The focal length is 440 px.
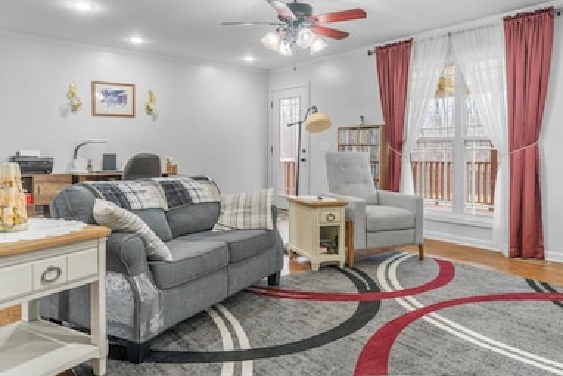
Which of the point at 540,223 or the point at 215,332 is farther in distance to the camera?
the point at 540,223

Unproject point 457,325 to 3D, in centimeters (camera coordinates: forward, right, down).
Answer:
(278, 107, 82)

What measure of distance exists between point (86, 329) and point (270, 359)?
102 centimetres

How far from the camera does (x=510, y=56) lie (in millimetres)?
4332

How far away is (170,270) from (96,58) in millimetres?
4387

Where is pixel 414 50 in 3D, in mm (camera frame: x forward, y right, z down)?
(5235, 1620, -1669)

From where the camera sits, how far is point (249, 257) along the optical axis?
3.17 m

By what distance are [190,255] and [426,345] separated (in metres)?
1.40

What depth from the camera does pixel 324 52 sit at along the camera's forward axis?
6.22 meters

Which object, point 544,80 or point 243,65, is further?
point 243,65

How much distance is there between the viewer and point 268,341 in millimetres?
2549

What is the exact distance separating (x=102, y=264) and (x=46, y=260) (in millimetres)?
296

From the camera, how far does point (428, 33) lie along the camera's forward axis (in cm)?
507

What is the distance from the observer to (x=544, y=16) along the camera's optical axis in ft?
13.3

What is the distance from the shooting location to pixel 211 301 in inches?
111

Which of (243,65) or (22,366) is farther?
(243,65)

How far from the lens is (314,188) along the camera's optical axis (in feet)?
22.3

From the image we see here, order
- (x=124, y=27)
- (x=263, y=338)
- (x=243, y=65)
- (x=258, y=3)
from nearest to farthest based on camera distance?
(x=263, y=338)
(x=258, y=3)
(x=124, y=27)
(x=243, y=65)

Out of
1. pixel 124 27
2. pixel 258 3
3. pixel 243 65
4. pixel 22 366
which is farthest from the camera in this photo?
pixel 243 65

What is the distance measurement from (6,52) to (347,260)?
15.0 ft

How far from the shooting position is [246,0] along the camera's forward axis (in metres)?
3.96

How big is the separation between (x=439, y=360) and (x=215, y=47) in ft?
15.7

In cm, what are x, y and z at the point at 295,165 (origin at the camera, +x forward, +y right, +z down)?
(720, 23, -38)
